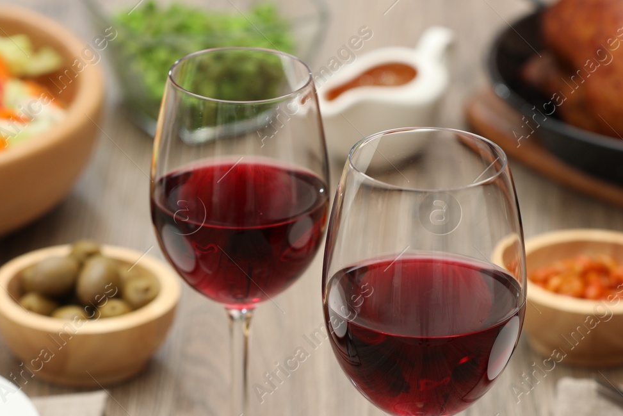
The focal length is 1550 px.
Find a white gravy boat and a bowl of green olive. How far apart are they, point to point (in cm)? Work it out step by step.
White gravy boat: at (387, 97), depth ≈ 102.3 cm
Bowl of green olive: at (83, 312), depth ≈ 83.1 cm
Gap in the image plane ≈ 22.4 cm
Depth gap = 102.3 - 83.1 = 19.2 cm
Distance = √(gap in the image plane² + depth gap²) = √(22.4² + 19.2²) = 29.5 cm
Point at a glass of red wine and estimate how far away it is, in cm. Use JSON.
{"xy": [421, 341], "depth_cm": 62.4}
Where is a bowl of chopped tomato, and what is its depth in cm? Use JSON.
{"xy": [597, 294], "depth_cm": 84.9}
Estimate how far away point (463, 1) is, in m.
1.31
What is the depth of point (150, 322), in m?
0.82
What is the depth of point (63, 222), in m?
0.99
